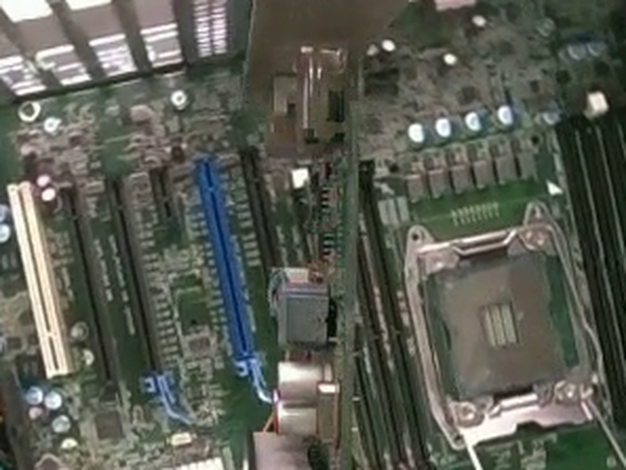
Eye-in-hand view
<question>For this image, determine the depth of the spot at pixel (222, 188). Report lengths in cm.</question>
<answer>Around 37.4 centimetres.</answer>
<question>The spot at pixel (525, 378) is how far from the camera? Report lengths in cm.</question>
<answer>Around 37.9 centimetres.</answer>
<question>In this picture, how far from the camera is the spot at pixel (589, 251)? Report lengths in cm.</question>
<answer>Around 38.6 centimetres.</answer>
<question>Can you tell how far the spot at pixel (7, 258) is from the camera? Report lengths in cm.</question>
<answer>Around 36.0 centimetres.</answer>
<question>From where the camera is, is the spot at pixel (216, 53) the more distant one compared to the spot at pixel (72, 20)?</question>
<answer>Yep.</answer>
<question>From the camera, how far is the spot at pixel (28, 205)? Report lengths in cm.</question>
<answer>Around 35.2 centimetres.</answer>
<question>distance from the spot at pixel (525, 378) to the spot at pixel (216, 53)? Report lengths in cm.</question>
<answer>Around 20.0 centimetres.</answer>
